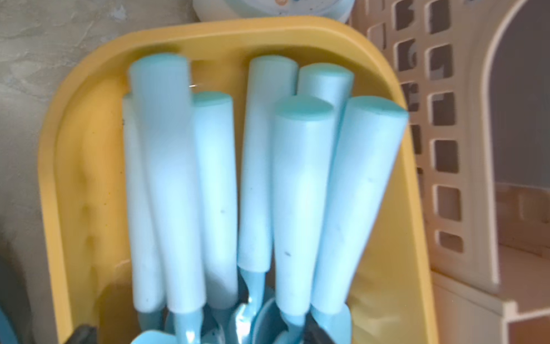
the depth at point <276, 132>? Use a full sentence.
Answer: In camera coordinates, point <276, 132> has a depth of 15.7 centimetres.
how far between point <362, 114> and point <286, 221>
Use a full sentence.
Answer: The actual distance between point <362, 114> and point <286, 221> is close to 5.3 centimetres.
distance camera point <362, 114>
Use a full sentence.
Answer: The camera sees point <362, 114> at a depth of 15.9 centimetres.
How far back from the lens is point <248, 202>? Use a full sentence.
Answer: The range from the camera to point <248, 202> is 17.4 centimetres.
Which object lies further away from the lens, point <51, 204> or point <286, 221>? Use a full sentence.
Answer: Comparing how far point <51, 204> and point <286, 221> are from the camera, the farther is point <286, 221>.
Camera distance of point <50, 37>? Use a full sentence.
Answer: From the look of it, point <50, 37> is 16.8 centimetres from the camera.
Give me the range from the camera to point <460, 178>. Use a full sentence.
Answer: Point <460, 178> appears at a camera distance of 18.4 centimetres.
